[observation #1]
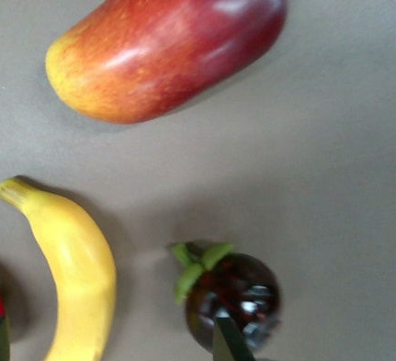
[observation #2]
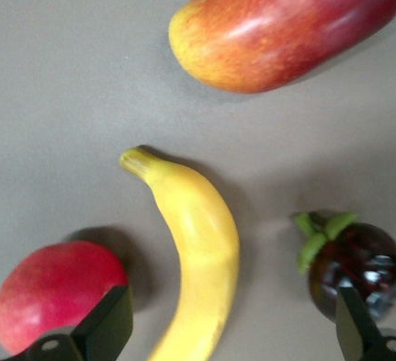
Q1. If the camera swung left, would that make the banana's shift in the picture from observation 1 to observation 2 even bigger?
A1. yes

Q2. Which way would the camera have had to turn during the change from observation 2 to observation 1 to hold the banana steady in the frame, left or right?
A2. left

